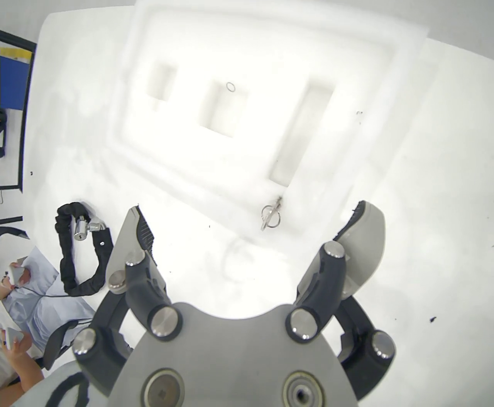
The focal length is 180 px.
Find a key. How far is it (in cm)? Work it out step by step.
Pixel: (271, 217)
Edges: (261, 212), (280, 214)
Apparent size = √((280 - 261)² + (214 - 212)²) = 19 px
Physical size ≈ 1.8 cm
Depth = focal length · physical size / apparent size = 180 · 1.8 / 19 = 17.1 cm
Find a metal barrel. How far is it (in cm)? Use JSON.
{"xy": [80, 227], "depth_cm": 31.1}
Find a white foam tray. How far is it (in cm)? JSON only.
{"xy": [358, 50], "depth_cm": 14.1}
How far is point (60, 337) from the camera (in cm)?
52.1
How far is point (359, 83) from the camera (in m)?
0.14
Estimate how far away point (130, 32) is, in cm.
21.9
